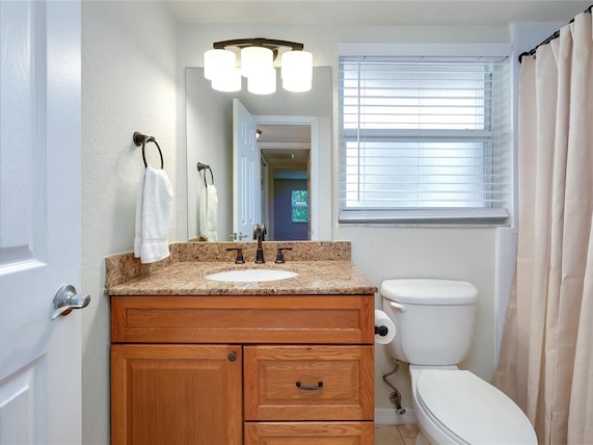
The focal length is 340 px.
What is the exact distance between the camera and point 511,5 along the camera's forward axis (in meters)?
1.59

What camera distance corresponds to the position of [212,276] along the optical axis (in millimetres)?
1535

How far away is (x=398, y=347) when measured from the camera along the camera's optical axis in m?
1.58

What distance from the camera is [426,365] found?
61.4 inches

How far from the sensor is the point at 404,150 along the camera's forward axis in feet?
5.87

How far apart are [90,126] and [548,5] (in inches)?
80.1

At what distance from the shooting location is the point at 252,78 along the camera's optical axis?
1692 mm

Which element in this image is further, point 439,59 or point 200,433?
point 439,59

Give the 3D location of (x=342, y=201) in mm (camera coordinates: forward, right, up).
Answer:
(1788, 242, 112)

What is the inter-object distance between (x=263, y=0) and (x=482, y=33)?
1.13 meters

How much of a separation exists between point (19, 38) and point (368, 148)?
1.46 metres

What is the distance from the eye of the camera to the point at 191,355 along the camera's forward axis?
1152 mm

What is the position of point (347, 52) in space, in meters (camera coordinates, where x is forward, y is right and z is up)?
(1.74, 0.26, 0.87)

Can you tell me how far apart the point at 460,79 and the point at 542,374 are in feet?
4.80

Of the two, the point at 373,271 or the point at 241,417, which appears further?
the point at 373,271

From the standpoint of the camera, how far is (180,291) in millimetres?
1148

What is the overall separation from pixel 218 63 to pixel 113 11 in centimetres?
53

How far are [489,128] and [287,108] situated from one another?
3.56ft

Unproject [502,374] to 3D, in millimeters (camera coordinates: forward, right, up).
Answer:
(1701, 1045, -772)

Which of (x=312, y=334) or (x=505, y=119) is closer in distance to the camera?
(x=312, y=334)

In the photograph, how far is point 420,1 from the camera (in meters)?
1.57
